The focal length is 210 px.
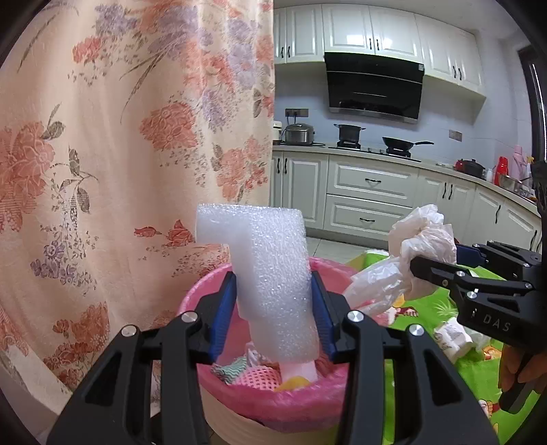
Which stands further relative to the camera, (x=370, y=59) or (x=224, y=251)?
(x=370, y=59)

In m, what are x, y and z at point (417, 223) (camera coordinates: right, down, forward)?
(0.133, -0.002, 0.160)

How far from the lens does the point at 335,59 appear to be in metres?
1.37

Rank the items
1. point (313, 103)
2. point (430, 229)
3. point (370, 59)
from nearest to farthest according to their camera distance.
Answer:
point (430, 229) < point (370, 59) < point (313, 103)

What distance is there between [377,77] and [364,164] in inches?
34.36

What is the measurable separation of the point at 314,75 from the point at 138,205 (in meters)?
2.24

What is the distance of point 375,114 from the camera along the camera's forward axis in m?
1.71

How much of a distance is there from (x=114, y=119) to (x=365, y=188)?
5.424 feet

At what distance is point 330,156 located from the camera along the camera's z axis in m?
1.55

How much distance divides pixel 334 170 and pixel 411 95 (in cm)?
109.3

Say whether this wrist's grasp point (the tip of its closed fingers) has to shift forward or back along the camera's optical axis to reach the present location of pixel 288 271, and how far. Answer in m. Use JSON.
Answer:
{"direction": "back", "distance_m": 0.021}

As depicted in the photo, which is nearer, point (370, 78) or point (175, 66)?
point (175, 66)

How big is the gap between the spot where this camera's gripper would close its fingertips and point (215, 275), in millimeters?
179

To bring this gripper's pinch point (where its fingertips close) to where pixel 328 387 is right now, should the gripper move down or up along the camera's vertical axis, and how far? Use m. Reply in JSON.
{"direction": "down", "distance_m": 0.087}

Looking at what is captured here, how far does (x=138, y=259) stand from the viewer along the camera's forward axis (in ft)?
0.84

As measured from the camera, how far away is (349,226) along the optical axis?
1.70 metres

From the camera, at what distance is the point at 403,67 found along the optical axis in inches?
45.68

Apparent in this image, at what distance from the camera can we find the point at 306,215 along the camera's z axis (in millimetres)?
1820

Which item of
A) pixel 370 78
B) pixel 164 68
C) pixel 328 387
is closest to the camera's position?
pixel 328 387

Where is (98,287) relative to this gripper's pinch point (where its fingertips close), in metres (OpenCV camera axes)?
(-0.195, 0.035, 0.038)

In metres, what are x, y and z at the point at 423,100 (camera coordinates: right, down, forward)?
(1.521, -1.259, 1.424)

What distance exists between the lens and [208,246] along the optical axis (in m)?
0.34

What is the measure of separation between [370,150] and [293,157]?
2.119 ft

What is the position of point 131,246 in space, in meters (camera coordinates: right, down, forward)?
(-0.193, 0.028, 0.243)

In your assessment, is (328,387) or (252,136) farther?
(252,136)

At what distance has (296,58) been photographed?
148.6 centimetres

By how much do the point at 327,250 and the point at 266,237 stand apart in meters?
1.69
